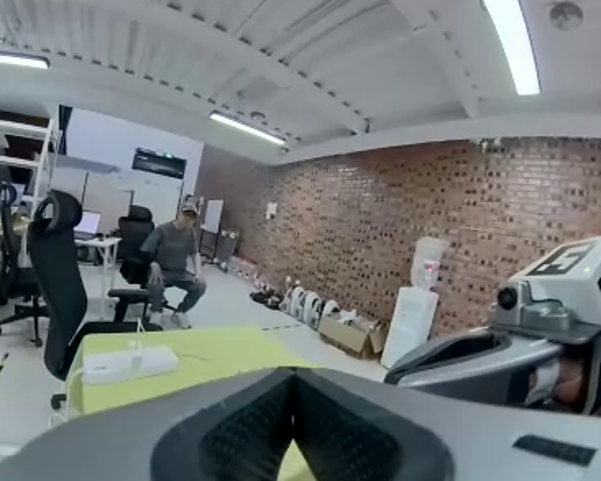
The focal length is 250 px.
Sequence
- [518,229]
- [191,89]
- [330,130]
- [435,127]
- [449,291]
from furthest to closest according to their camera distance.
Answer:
[330,130]
[191,89]
[435,127]
[449,291]
[518,229]

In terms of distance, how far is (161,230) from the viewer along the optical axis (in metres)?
2.188

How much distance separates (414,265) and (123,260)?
286.4 cm

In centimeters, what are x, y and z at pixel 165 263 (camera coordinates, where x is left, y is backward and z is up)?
(130.2, -218.4, -21.6)

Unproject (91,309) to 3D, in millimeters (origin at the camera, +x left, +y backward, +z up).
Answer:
(2145, -2010, -699)

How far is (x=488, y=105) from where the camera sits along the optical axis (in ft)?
6.824

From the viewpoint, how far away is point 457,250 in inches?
87.49

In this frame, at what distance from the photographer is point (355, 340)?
2402 millimetres

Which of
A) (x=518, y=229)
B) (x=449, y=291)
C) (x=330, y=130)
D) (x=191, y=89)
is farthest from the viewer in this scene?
(x=330, y=130)

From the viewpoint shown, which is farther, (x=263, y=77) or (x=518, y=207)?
(x=263, y=77)

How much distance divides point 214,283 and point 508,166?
446.3 cm

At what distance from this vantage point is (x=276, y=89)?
293.4cm

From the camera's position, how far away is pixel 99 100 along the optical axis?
2695mm

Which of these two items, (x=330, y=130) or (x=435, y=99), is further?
(x=330, y=130)

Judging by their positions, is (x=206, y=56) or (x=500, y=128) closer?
(x=500, y=128)

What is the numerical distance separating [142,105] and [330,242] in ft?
11.526

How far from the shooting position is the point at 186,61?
2.420m

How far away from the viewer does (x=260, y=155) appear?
4621mm

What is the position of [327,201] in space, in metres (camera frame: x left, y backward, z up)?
(-0.403, -3.654, 0.588)

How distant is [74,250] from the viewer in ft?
3.178

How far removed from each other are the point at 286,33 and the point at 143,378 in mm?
2664

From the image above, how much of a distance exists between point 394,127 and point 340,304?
2.430 metres

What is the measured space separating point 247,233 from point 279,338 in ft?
10.318
